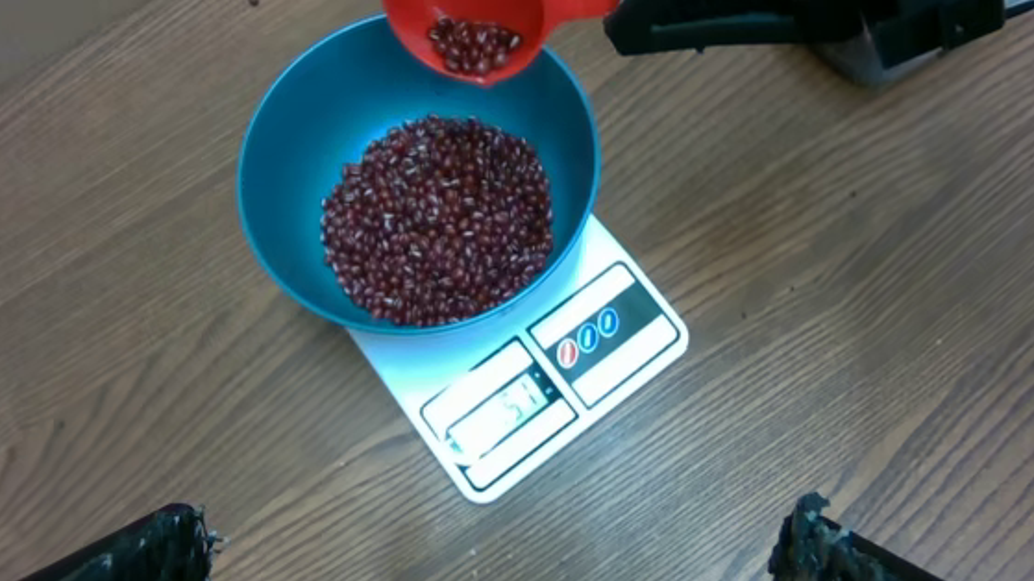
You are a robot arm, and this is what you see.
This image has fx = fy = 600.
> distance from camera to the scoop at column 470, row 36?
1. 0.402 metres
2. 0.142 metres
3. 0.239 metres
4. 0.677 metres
3
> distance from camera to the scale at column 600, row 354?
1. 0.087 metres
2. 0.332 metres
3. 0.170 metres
2
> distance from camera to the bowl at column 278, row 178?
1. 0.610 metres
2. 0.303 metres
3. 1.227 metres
2
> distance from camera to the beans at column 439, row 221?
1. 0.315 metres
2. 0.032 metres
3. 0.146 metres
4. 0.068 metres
1
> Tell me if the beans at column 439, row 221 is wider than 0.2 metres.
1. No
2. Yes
1
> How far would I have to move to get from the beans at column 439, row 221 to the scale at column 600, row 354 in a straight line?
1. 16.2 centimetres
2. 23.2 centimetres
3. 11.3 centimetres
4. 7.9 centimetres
3
